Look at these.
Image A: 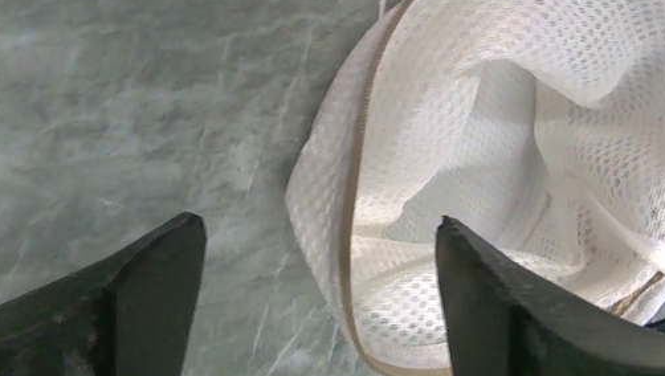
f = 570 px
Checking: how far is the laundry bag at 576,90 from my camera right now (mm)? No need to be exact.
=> 225 mm
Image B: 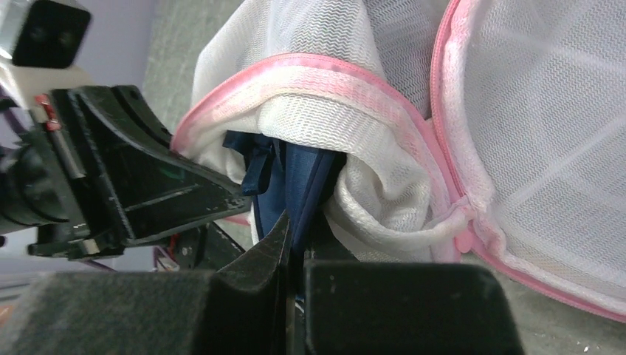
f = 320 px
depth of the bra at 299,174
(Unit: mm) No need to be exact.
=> 114 mm
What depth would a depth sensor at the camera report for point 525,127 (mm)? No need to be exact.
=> 162 mm
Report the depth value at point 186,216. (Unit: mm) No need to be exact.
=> 206 mm
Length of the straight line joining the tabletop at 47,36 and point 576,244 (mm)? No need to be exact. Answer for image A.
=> 216 mm
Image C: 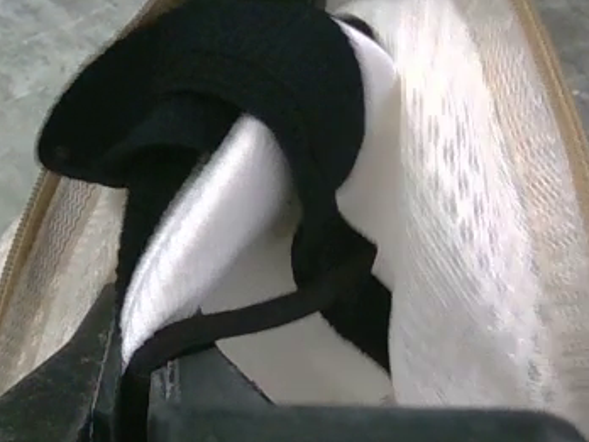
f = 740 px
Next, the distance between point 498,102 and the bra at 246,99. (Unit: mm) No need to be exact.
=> 59 mm
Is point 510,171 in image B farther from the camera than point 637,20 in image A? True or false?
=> false
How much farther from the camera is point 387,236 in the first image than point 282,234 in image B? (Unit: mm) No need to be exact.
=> 164 mm
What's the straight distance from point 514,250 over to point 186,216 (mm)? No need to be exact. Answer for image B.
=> 190 mm
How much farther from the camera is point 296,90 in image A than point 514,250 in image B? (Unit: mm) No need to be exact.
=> 63 mm
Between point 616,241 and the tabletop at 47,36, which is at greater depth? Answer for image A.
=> point 616,241
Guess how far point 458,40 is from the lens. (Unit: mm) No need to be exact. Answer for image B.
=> 149 mm
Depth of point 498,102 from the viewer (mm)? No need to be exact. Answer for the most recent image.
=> 144 mm
